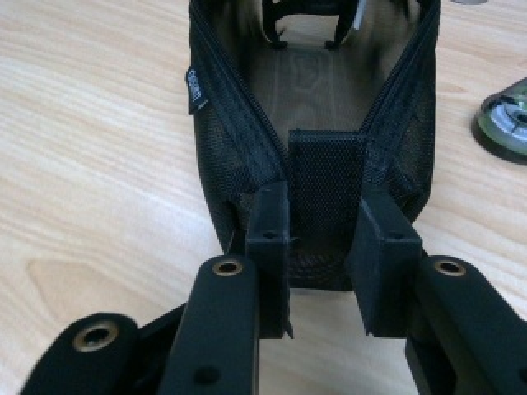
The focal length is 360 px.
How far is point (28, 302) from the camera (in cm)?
14.3
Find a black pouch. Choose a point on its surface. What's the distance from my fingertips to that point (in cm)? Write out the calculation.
Where the fingertips would meet: at (311, 218), depth ≈ 11.2 cm
Black pouch: at (313, 111), depth ≈ 22.3 cm
Ahead = object depth − fingertip depth = 22.3 − 11.2 = 11.1 cm
Right of the fingertips ≈ 1.0 cm
Down from the fingertips ≈ -6.0 cm
Total distance = √(ahead² + right² + down²) = √(11.1² + 1.0² + (-6.0)²) = 12.7 cm
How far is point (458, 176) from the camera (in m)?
0.193
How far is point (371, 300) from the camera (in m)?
0.080
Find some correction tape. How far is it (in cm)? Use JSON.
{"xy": [522, 129], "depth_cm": 19.6}
